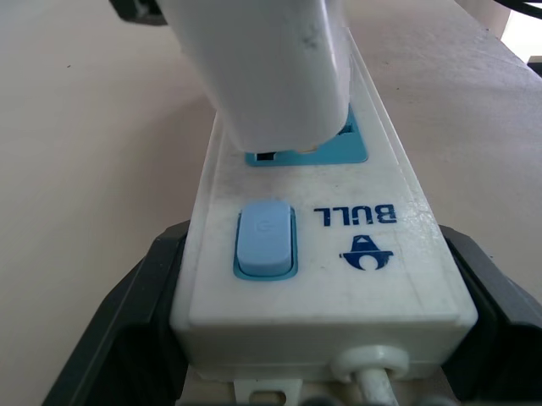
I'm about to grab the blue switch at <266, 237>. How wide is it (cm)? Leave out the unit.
1.2
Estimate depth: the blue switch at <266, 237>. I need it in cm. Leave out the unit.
7.0
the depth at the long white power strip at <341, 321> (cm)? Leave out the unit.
6.1
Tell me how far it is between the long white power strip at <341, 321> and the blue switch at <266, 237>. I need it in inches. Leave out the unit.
0.9
